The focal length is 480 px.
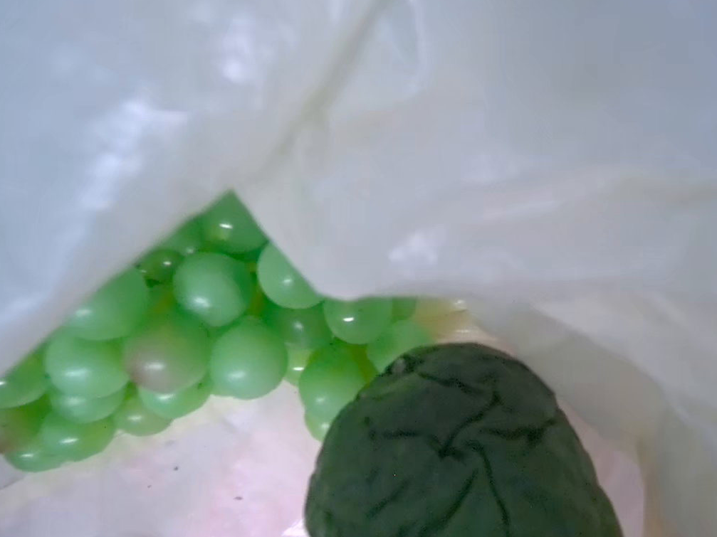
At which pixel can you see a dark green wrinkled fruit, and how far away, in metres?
(466, 509), 0.065 metres

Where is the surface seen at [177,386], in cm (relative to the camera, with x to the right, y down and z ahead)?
(-4.0, 2.6, 12.1)

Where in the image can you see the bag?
(515, 104)

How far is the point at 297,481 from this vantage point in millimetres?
163

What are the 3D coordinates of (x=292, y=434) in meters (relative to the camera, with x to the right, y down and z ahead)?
(-0.021, 0.053, 0.166)

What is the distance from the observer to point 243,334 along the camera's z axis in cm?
11.8

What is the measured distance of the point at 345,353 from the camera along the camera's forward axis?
0.127 metres

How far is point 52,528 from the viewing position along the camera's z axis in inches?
7.24

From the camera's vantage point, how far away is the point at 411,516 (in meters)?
0.067

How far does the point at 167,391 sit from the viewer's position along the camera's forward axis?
12.0 centimetres

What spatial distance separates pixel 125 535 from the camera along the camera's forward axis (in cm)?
17.6

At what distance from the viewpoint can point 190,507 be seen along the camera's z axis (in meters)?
0.171

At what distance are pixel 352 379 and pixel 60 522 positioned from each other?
12.7 cm
